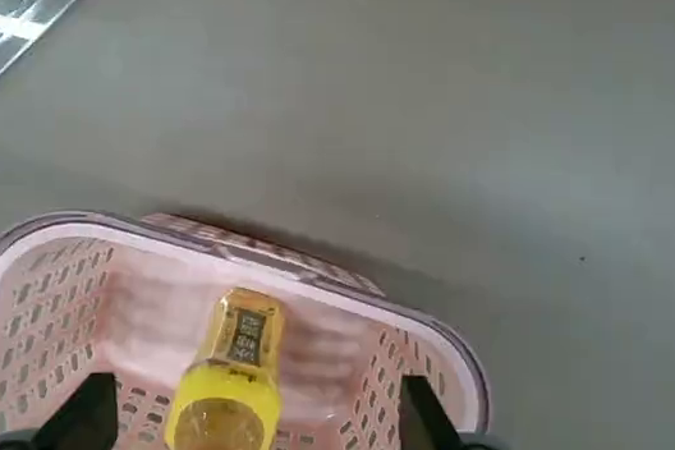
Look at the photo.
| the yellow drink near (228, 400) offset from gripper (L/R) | 1 inch left |
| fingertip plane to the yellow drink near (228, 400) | 4 inches |
